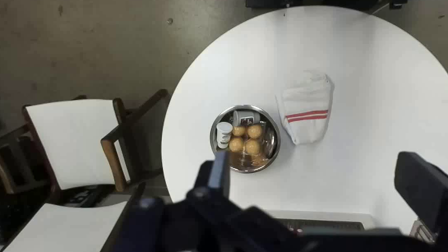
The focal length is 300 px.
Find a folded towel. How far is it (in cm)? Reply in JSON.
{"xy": [307, 100], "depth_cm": 89.2}
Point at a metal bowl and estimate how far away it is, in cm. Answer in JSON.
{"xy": [258, 167], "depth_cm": 90.2}
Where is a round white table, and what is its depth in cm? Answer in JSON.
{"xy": [418, 105], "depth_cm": 89.9}
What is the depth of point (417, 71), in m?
0.873
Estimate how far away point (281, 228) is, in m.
0.091
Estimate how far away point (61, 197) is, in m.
1.594
